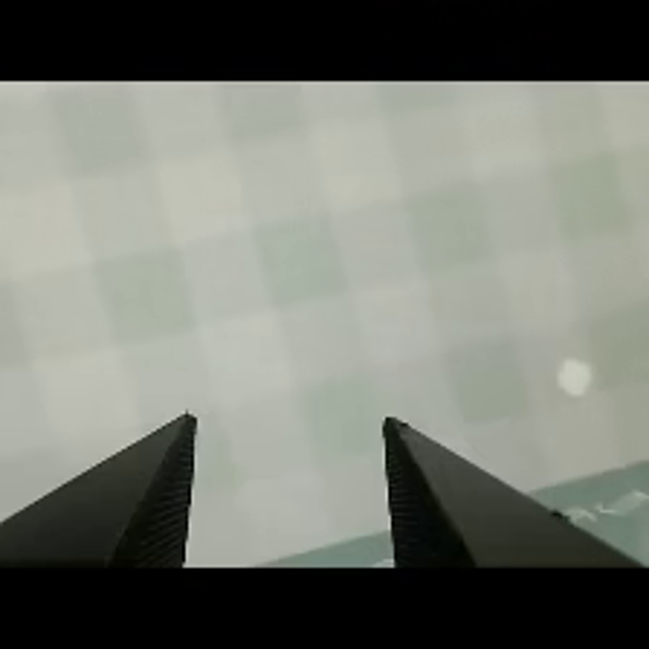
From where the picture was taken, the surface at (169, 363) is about 33.5 cm away.
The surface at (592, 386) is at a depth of 36.0 cm.
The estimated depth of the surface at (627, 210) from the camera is 36.1 cm.
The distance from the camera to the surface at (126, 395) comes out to 33.2 cm.
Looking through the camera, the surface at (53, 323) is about 32.8 cm away.
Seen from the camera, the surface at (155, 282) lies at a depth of 33.3 cm.
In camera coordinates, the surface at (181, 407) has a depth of 33.6 cm.
